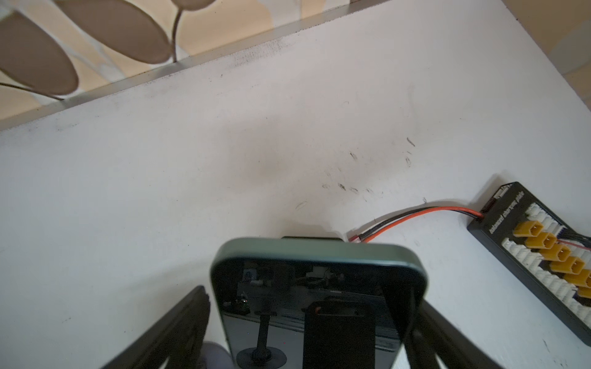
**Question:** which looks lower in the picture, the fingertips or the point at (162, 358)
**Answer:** the point at (162, 358)

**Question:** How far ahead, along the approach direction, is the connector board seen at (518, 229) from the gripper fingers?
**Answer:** around 10.3 cm

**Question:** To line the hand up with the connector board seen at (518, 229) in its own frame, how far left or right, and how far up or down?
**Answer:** 21.5 cm to the right, 4.6 cm down

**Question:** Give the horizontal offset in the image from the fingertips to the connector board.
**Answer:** 21.5 cm to the right

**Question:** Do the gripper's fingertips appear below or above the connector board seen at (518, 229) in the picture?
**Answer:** below

